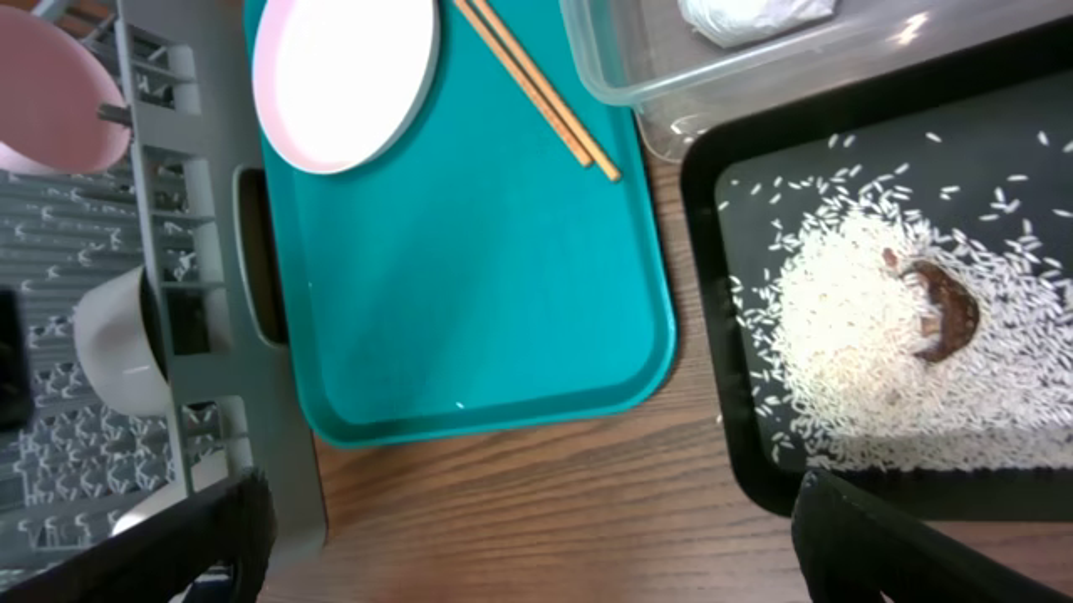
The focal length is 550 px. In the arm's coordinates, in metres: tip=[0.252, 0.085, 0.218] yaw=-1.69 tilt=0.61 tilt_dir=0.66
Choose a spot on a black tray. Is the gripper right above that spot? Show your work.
Black tray: pixel (941, 494)
Spot straight below the gripper: (713, 364)
Gap right in the picture ≈ 0.099 m
Gap up in the picture ≈ -0.054 m
Picture right, in the arm's axes = (cos(yaw), sin(yaw)) = (cos(-1.69), sin(-1.69)) = (-0.119, -0.993)
Picture up, in the arm's axes = (-sin(yaw), cos(yaw)) = (0.993, -0.119)
Move = gap right × picture right + gap up × picture up = 0.099 × (-0.119, -0.993) + (-0.054) × (0.993, -0.119) = (-0.065, -0.092) m
New position = tip + move = (0.252, 0.085) + (-0.065, -0.092) = (0.187, -0.007) m
Distance to move = √((-0.065)² + (-0.092)²) = 0.113 m
Lined up (within 0.02 m)? 0.113 ≥ 0.02, so no
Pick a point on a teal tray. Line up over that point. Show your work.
Teal tray: pixel (478, 298)
Spot straight below the gripper: (713, 364)
Gap right in the picture ≈ -0.156 m
Gap up in the picture ≈ 0.033 m
Picture right, in the arm's axes = (cos(yaw), sin(yaw)) = (cos(-1.69), sin(-1.69)) = (-0.119, -0.993)
Picture up, in the arm's axes = (-sin(yaw), cos(yaw)) = (0.993, -0.119)
Move = gap right × picture right + gap up × picture up = -0.156 × (-0.119, -0.993) + 0.033 × (0.993, -0.119) = (0.051, 0.151) m
New position = tip + move = (0.252, 0.085) + (0.051, 0.151) = (0.303, 0.236) m
Distance to move = √(0.051² + 0.151²) = 0.159 m
Lined up to begin with (within 0.02 m)? 0.159 ≥ 0.02, so no
